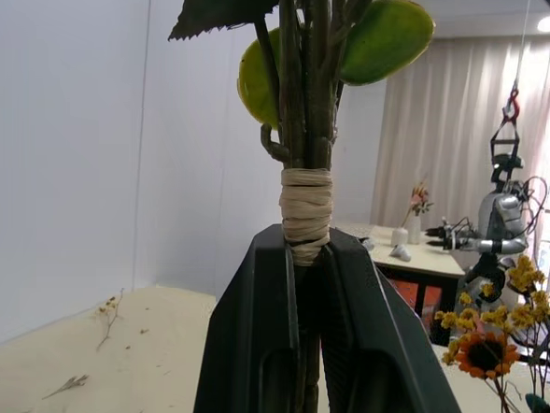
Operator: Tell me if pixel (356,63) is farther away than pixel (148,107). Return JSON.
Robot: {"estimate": false}
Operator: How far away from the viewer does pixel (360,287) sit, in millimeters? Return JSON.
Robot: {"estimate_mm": 66}
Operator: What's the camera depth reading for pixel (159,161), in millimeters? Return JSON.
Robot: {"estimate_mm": 805}
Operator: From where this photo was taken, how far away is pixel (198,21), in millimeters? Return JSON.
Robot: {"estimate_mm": 95}
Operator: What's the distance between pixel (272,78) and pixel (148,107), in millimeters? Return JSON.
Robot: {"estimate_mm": 735}
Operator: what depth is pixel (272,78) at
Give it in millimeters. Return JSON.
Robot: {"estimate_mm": 87}
